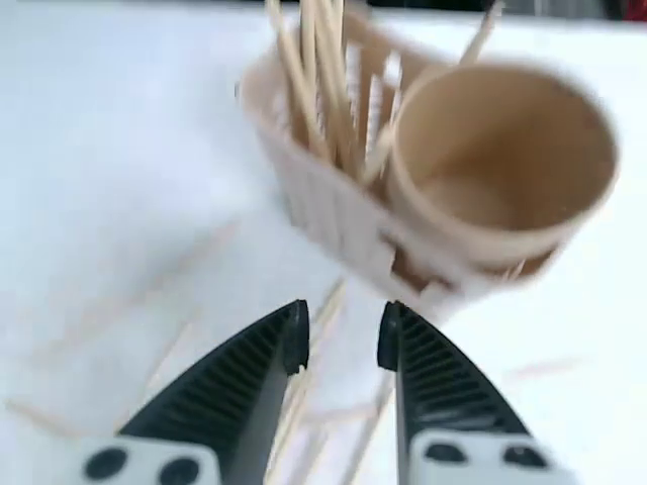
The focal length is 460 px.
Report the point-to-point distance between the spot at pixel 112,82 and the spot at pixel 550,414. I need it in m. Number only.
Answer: 0.41
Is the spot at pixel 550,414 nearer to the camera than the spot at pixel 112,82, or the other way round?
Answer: spot at pixel 550,414
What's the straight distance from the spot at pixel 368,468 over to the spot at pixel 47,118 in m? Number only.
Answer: 0.37
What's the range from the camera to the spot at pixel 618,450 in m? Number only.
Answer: 0.29
